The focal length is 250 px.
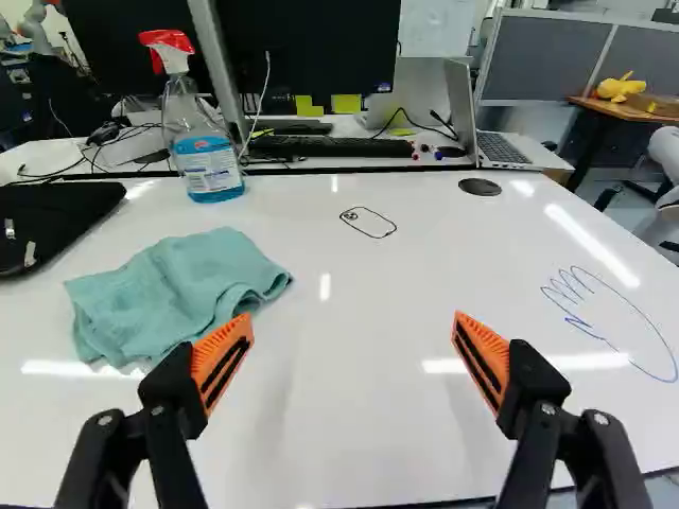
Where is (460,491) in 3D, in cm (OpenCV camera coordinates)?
(7.9, 16.0, 17.5)

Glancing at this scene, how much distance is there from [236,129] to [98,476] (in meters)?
0.70

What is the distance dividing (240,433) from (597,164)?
126.37 inches

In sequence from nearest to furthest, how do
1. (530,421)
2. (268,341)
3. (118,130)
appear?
(530,421), (268,341), (118,130)

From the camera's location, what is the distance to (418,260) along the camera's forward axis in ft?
1.21

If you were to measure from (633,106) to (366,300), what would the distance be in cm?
325.1

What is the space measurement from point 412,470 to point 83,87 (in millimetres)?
4302

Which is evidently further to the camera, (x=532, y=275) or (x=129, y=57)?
(x=129, y=57)

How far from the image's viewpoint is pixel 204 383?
124 millimetres

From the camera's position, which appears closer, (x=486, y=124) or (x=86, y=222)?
(x=86, y=222)

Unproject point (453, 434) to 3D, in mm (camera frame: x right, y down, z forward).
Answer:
(83, 136, 201)

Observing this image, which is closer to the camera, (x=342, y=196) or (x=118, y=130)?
(x=342, y=196)

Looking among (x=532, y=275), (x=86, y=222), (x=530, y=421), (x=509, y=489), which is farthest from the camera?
(x=86, y=222)

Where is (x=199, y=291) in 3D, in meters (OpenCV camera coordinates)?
(-0.159, 0.028, 0.269)

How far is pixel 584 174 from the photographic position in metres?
2.16

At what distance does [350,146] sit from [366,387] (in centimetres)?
61.0

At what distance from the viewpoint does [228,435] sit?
0.20m

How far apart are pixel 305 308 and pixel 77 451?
215mm

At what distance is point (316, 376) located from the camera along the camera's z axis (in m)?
0.23

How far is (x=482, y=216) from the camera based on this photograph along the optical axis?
0.47 m

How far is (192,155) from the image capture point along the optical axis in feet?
1.46

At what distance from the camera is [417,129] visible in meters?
0.89

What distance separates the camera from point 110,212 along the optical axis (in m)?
0.47
